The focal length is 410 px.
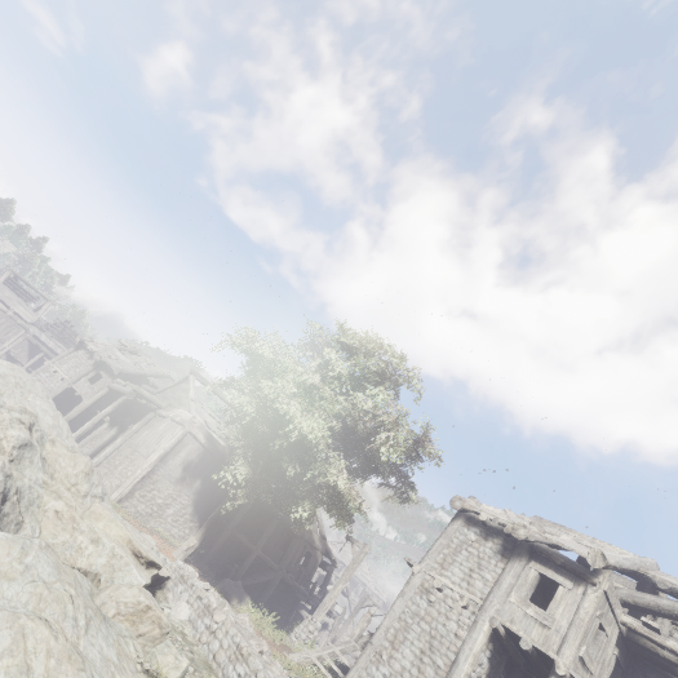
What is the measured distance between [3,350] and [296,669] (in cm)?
4263

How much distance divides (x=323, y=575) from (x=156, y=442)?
104 feet

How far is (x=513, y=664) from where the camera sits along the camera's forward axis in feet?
46.8

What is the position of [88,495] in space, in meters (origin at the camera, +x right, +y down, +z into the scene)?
(-7.16, 4.49, 11.87)

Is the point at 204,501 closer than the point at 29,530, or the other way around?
the point at 29,530

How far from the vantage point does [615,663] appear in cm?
1385

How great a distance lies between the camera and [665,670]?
1356 cm

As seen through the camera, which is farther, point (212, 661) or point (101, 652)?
point (212, 661)

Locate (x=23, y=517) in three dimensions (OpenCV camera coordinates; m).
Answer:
(-6.90, 3.92, 9.09)

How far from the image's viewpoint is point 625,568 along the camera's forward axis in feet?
43.7

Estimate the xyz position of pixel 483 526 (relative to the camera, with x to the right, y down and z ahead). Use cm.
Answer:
(540, 702, 1552)

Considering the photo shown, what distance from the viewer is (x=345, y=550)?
2548 inches

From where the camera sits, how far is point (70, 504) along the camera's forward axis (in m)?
10.1

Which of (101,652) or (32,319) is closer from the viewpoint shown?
(101,652)

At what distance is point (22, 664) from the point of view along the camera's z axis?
16.2ft

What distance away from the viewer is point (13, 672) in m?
4.79

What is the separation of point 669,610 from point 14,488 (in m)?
18.6

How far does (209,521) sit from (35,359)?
115 ft

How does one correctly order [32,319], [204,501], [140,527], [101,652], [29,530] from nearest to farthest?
[101,652]
[29,530]
[140,527]
[204,501]
[32,319]

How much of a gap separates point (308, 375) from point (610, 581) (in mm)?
11758

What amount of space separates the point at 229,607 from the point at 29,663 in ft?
26.9

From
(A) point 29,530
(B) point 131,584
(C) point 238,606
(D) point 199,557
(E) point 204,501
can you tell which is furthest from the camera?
(E) point 204,501

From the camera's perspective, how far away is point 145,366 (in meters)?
36.8
